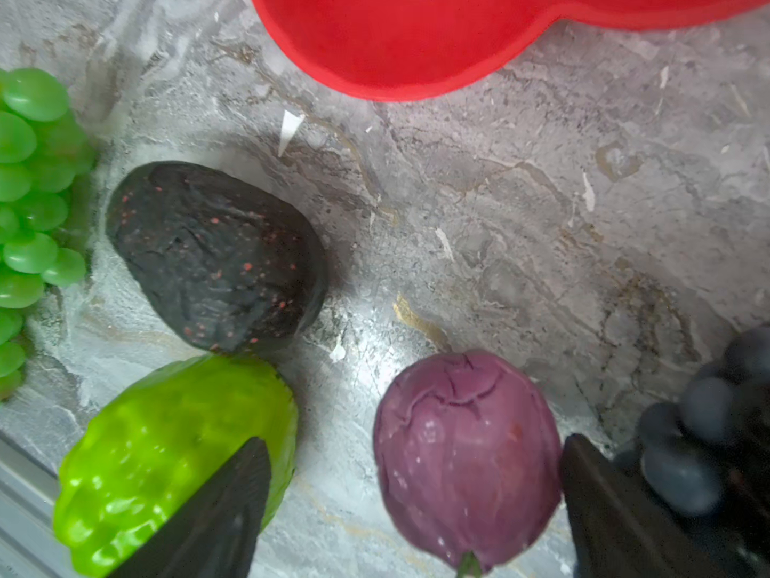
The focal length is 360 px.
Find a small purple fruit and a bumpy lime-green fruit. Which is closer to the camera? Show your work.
Small purple fruit: at (466, 441), depth ≈ 8.6 cm
Bumpy lime-green fruit: at (161, 438), depth ≈ 11.2 cm
Depths: 8.6 < 11.2
Closer to the camera: small purple fruit
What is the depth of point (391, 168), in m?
0.15
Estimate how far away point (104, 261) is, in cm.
19.3
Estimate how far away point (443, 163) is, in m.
0.14
